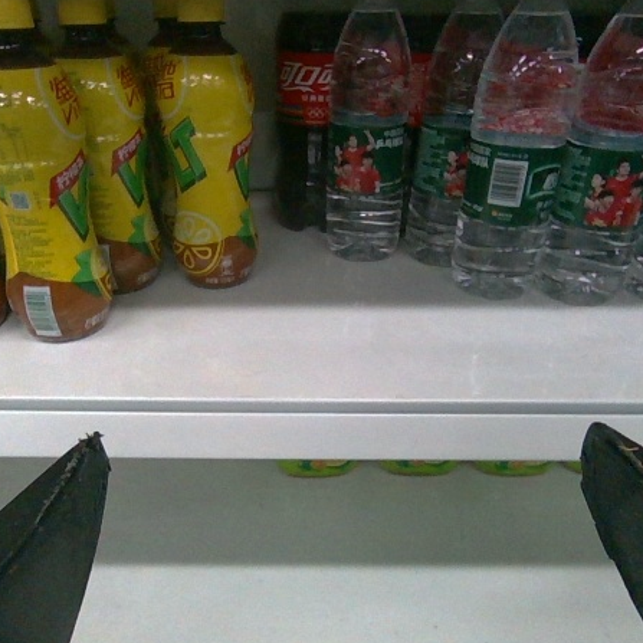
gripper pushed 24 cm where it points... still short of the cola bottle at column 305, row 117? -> Yes.
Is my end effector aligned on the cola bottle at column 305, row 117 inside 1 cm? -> No.
